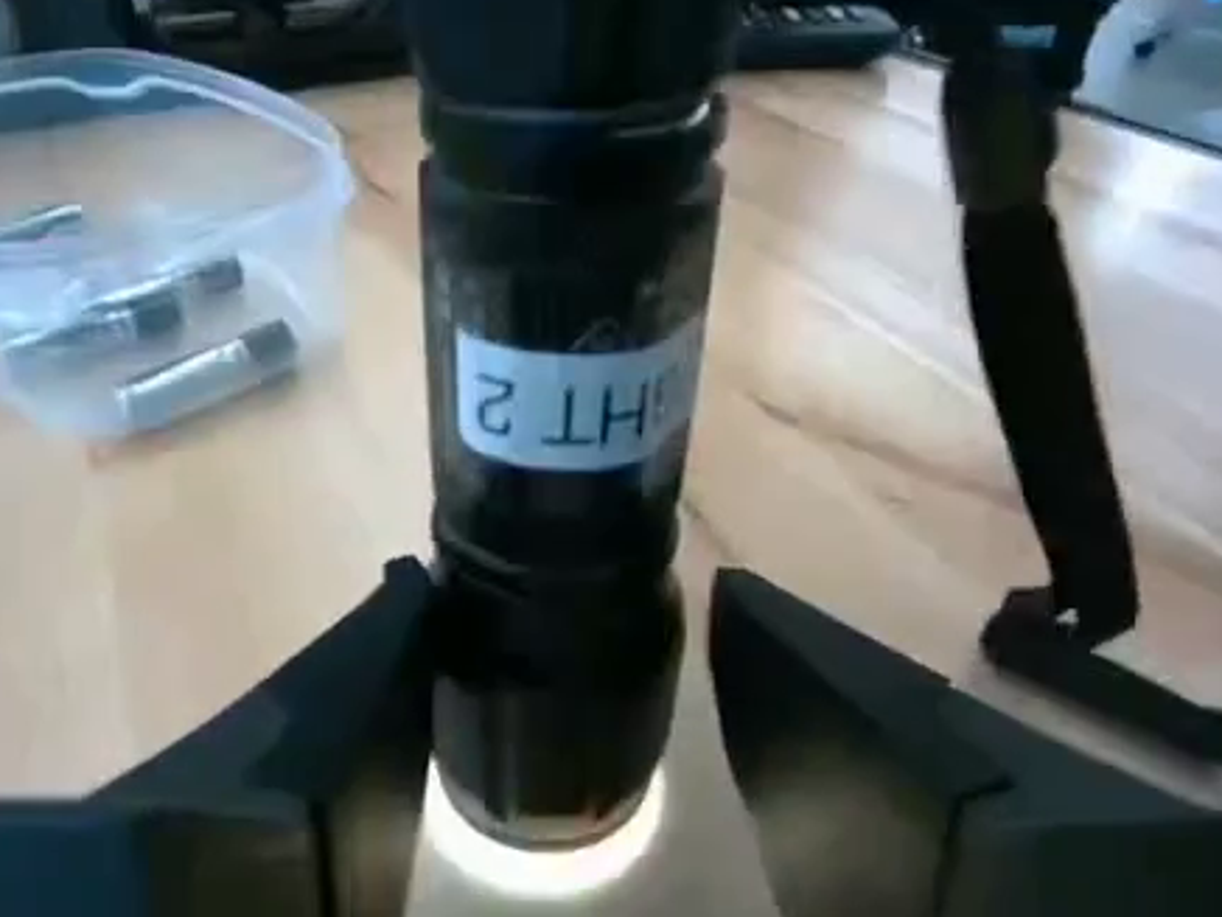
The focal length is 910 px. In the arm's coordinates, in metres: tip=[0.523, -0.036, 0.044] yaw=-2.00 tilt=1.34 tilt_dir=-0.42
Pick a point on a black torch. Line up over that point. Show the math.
Black torch: pixel (570, 29)
Where the gripper would land: (574, 784)
Gap right in the image ≈ -0.001 m
Gap up in the image ≈ -0.014 m (measured parallel to the ground, though from here the point appears above the landing spot)
Image right, in the arm's axes = (cos(yaw), sin(yaw)) = (cos(-2.00), sin(-2.00)) = (-0.416, -0.909)
Image up, in the arm's axes = (-sin(yaw), cos(yaw)) = (0.909, -0.416)
Move = gap right · image right + gap up · image up = -0.001 · (-0.416, -0.909) + (-0.014) · (0.909, -0.416) = (-0.012, 0.007) m
Goal = tip + move = (0.523, -0.036) + (-0.012, 0.007) = (0.511, -0.029) m
Distance to move = √((-0.012)² + 0.007²) = 0.014 m
Lined up to begin with (within 0.02 m)? 0.014 < 0.02, so yes
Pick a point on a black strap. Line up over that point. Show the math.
Black strap: pixel (1055, 621)
Where the gripper would land: (574, 784)
Gap right in the image ≈ 0.076 m
Gap up in the image ≈ 0.021 m
Image right, in the arm's axes = (cos(yaw), sin(yaw)) = (cos(-2.00), sin(-2.00)) = (-0.416, -0.909)
Image up, in the arm's axes = (-sin(yaw), cos(yaw)) = (0.909, -0.416)
Move = gap right · image right + gap up · image up = 0.076 · (-0.416, -0.909) + 0.021 · (0.909, -0.416) = (-0.013, -0.078) m
Goal = tip + move = (0.523, -0.036) + (-0.013, -0.078) = (0.510, -0.114) m
Distance to move = √((-0.013)² + (-0.078)²) = 0.079 m
Lined up to begin with (within 0.02 m)? 0.079 ≥ 0.02, so no
